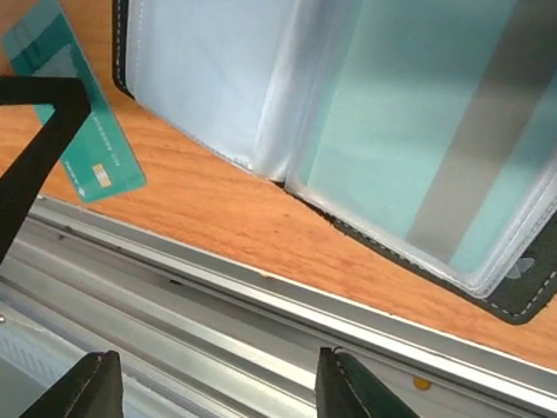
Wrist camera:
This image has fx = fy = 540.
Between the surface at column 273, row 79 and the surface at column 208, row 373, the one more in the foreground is the surface at column 273, row 79.
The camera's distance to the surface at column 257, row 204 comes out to 0.190 m.
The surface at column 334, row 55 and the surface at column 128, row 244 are 0.160 m apart.
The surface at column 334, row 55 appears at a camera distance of 0.137 m.
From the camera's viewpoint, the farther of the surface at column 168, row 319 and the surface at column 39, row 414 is the surface at column 168, row 319.
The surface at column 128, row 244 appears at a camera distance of 0.259 m.
